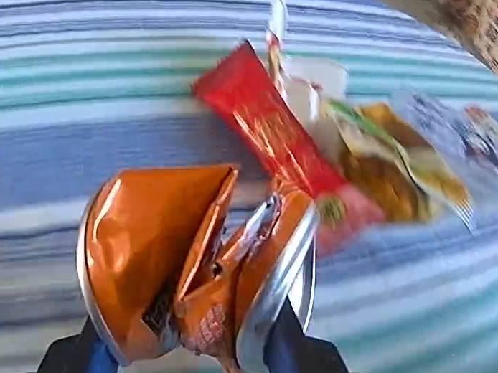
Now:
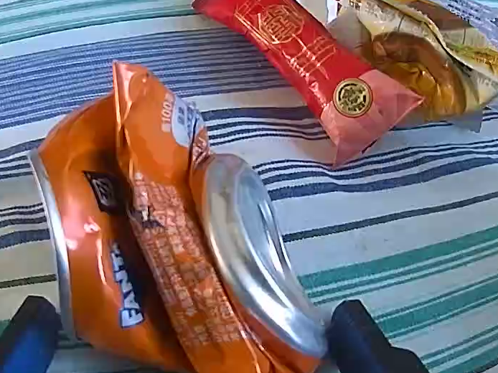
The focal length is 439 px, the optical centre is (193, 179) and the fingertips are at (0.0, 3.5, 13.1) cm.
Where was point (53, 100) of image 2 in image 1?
[67, 182]
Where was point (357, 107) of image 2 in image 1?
[333, 219]
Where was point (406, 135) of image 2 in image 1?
[367, 236]
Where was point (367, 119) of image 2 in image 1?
[339, 229]
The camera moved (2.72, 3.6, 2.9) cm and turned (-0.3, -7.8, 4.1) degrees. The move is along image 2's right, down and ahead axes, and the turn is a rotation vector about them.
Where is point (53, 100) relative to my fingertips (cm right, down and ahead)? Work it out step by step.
Same point in image 1: (67, 182)
Lens distortion: small
With the camera's turn undone = (67, 182) rotated by (0.3, 7.8, -4.1) degrees = (130, 186)
Parallax in y = 186 - 100 = 86 px
Pixels from centre = 186 - 179 = 7 px
Depth = (focal length × move down - pixels from centre × move ahead) / parallax = (439 × 3.6 - 7 × 2.9) / 86 = (1580.4 - 20.3) / 86 = 1560.1 / 86 = 18.1 cm
Right of the camera ≈ -6.0 cm
Down from the camera ≈ -3.4 cm
Offset = (right, down, depth) - fingertips = (-6.0, -3.4, 18.1) - (0.0, 3.5, 13.1) = (-6.0, -6.9, 5.0) cm
Between the fingers? no
